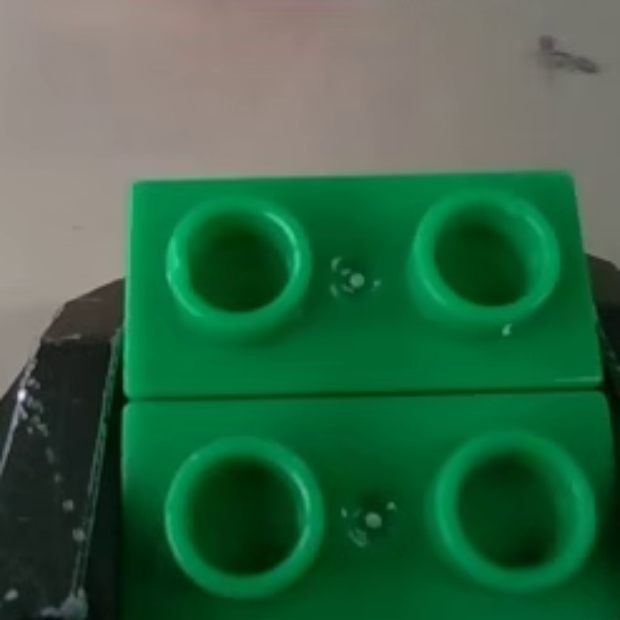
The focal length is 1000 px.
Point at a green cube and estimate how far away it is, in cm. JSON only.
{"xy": [438, 279], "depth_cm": 7.2}
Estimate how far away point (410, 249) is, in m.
0.074
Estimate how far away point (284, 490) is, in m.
0.068
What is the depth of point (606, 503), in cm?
6.6
